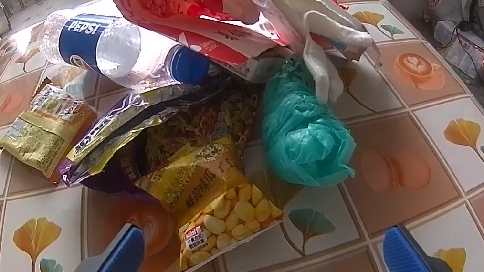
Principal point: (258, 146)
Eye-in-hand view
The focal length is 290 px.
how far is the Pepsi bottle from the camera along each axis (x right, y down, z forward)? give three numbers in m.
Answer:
(-0.142, -0.091, 0.228)
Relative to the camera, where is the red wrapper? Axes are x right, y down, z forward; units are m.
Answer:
(-0.049, -0.103, 0.198)
